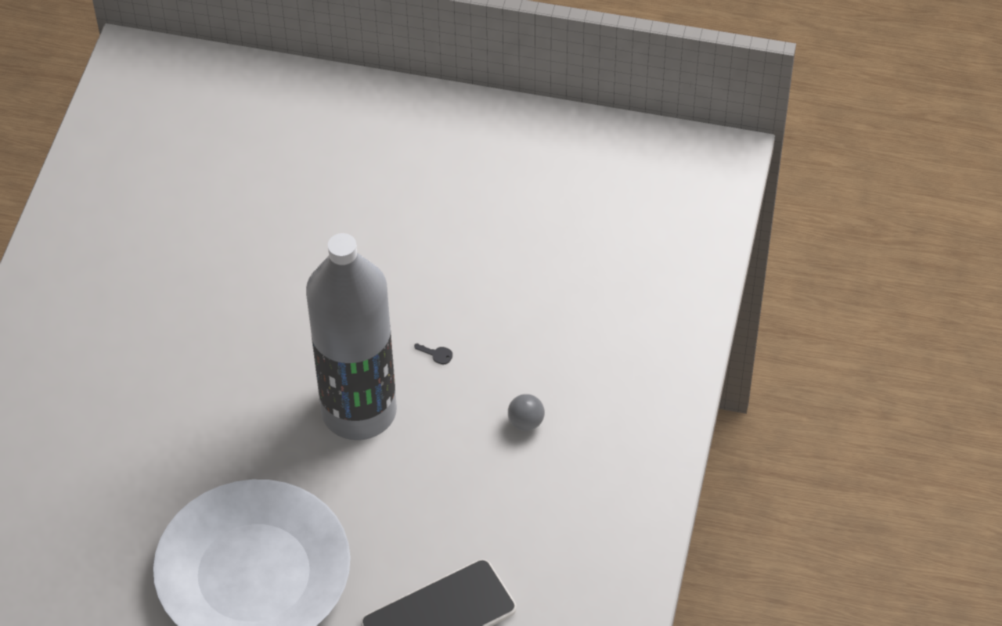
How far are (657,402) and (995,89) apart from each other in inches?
53.21

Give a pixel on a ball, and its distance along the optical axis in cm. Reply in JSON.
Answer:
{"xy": [526, 412], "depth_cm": 274.6}

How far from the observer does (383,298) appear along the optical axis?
2600 millimetres

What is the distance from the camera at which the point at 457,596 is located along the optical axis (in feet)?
8.67

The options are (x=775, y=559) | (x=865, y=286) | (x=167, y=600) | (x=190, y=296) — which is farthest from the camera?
(x=865, y=286)

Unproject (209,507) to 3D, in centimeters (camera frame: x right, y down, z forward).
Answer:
(-32.6, 21.7, 270.1)

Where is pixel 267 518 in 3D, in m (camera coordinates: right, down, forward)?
(-0.261, 0.230, 2.705)

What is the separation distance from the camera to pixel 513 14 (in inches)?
116.79

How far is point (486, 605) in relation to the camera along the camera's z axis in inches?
103.76

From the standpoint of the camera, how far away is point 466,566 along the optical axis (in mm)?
2665

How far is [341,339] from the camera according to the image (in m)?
2.61

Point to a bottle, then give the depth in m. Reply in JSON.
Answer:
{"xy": [351, 342], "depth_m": 2.616}

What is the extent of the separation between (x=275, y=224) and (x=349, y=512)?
1.390 ft

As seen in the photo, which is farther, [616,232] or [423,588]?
[616,232]

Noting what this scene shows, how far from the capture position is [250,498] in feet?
8.89

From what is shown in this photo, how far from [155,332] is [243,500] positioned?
10.73 inches

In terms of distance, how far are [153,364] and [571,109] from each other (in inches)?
24.88

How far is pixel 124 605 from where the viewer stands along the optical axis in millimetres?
2649

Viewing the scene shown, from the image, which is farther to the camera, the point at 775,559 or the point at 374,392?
the point at 775,559
